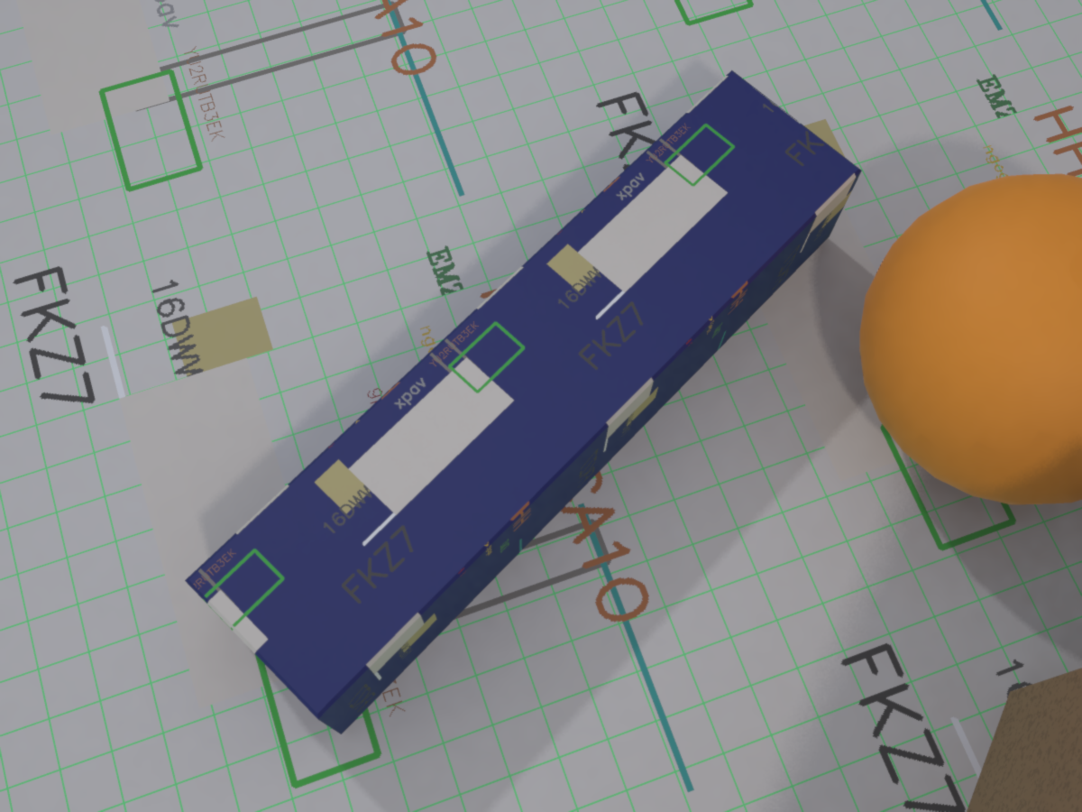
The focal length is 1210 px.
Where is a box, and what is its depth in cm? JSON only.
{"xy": [524, 402], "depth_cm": 28.0}
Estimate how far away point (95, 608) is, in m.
0.299
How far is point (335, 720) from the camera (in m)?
0.272
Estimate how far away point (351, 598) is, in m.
0.264
